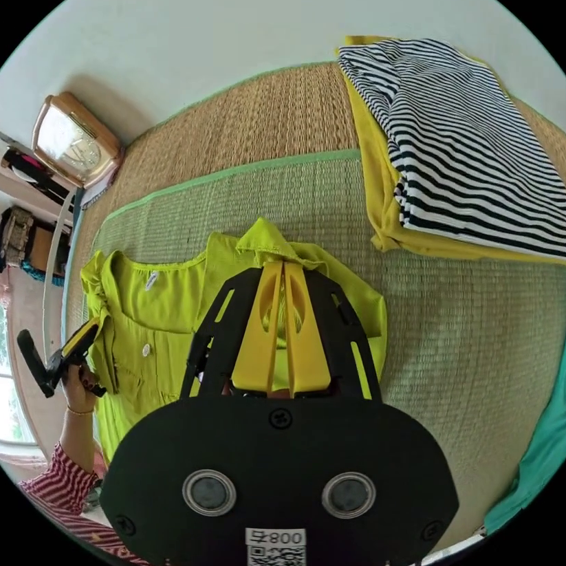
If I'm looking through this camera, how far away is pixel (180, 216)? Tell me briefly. From the viewpoint of this photo, pixel (180, 216) is 25.6 centimetres away.
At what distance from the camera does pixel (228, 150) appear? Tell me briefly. The estimated depth of pixel (228, 150) from the camera is 24.5 centimetres.
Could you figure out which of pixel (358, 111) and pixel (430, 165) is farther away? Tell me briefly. Depth comparison of pixel (358, 111) and pixel (430, 165): the farther is pixel (358, 111).
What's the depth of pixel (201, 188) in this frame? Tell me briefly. Seen from the camera, pixel (201, 188) lies at a depth of 24.9 centimetres.
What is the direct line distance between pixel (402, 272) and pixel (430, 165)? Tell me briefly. The actual distance between pixel (402, 272) and pixel (430, 165) is close to 9.8 centimetres.
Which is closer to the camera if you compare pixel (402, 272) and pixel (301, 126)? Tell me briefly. Of pixel (402, 272) and pixel (301, 126), the lower depth value goes to pixel (402, 272).
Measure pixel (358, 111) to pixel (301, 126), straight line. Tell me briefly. Taking depth into account, pixel (358, 111) and pixel (301, 126) are 8.1 centimetres apart.
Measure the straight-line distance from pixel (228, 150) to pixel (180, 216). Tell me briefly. The actual distance between pixel (228, 150) and pixel (180, 216) is close to 12.5 centimetres.
